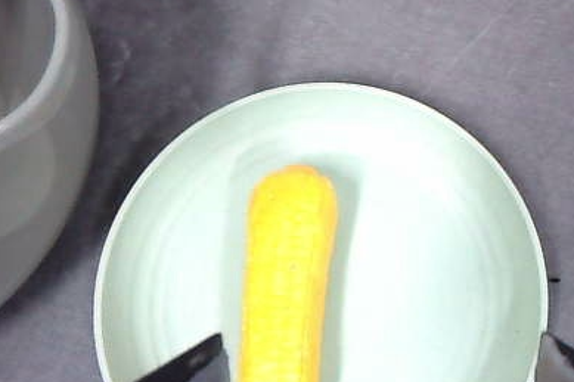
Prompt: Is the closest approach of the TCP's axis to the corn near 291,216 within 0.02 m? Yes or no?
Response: no

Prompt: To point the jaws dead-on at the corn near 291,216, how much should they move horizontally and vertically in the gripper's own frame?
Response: You'd move 0.040 m left and 0.029 m down.

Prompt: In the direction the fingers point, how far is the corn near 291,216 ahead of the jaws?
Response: 0.155 m ahead.

